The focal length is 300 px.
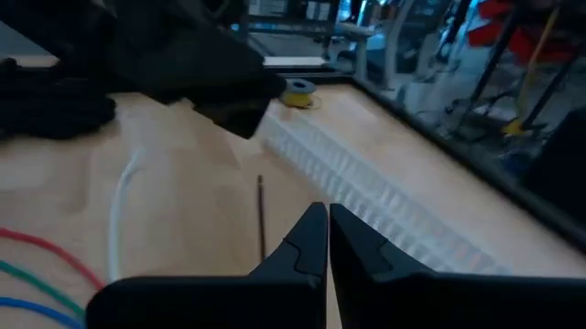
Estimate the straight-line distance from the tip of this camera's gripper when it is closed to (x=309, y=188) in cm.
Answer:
27.5

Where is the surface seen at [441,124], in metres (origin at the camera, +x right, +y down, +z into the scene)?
(1.267, -0.345, 2.564)

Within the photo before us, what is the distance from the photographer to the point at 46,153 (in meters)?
0.36

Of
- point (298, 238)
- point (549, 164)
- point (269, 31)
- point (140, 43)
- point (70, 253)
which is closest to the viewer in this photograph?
point (298, 238)

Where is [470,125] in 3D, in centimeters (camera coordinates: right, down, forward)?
(156.1, -34.8, 263.9)

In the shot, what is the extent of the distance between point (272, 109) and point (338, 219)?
47.1cm

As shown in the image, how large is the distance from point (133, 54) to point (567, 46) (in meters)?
3.10

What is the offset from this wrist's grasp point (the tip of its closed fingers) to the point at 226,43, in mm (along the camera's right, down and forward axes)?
(-51, -89, 62)

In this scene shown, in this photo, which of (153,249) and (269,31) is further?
(269,31)

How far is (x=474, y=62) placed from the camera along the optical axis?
356.5 centimetres

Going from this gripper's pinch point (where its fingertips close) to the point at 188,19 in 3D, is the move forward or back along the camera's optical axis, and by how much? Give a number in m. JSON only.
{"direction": "forward", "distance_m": 0.063}

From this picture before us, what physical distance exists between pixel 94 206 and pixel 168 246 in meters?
0.10

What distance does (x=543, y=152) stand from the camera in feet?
5.46

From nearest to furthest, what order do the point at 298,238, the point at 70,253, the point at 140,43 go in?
the point at 298,238, the point at 140,43, the point at 70,253

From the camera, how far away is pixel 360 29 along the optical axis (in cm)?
185.2

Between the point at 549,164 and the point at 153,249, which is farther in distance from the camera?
the point at 549,164

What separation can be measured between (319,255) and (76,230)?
1.004 ft

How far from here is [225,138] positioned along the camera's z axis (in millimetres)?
444

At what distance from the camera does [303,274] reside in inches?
2.32

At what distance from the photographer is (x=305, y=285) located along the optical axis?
0.04 metres

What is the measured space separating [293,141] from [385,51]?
1.65 metres

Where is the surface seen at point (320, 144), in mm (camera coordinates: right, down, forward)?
(37, -29, 436)

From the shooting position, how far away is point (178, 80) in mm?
176

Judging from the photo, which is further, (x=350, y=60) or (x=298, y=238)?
(x=350, y=60)

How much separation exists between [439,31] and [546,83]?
128.9 centimetres

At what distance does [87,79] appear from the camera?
0.46 m

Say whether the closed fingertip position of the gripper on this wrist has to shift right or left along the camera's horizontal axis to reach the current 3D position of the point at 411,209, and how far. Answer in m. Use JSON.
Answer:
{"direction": "right", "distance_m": 0.121}
